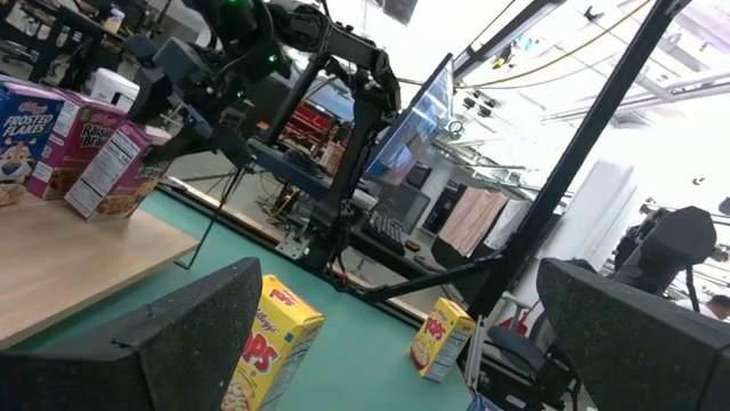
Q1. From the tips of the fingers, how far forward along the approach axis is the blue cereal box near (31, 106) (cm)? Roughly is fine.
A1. 26cm

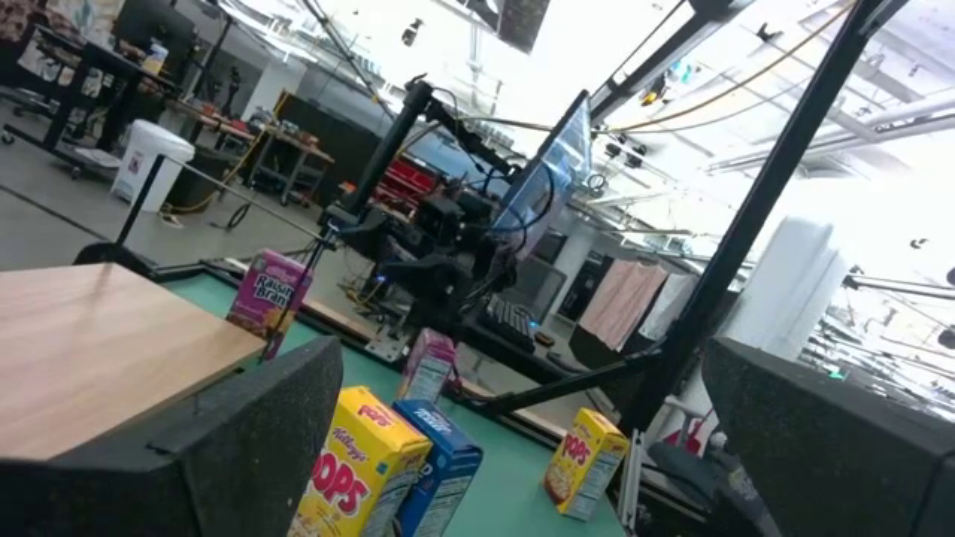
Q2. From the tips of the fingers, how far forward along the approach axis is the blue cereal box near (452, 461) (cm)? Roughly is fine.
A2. 18cm

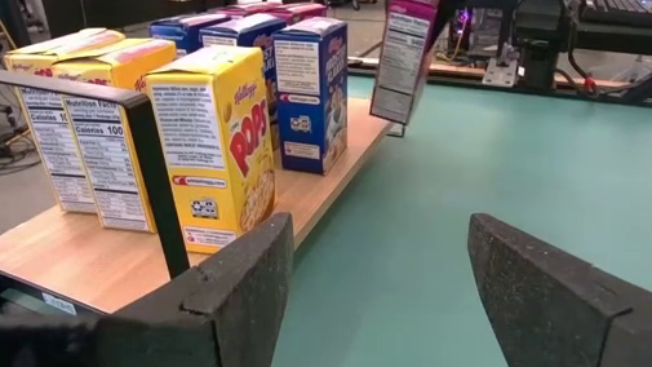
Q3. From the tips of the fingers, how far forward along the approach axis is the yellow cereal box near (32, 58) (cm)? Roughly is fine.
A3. 17cm

